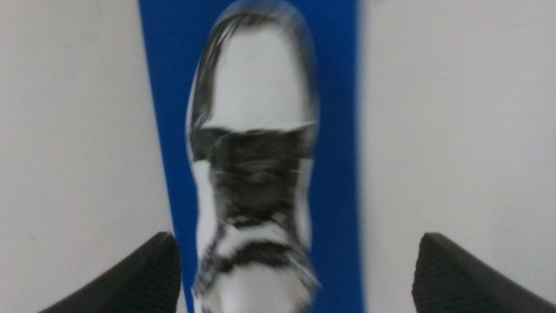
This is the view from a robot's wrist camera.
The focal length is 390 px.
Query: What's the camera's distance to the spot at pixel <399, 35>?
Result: ~19 centimeters
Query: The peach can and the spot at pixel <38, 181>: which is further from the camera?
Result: not in the image
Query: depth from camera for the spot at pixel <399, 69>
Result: ~20 centimeters
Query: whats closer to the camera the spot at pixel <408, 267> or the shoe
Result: the shoe
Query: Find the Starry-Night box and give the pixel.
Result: not visible
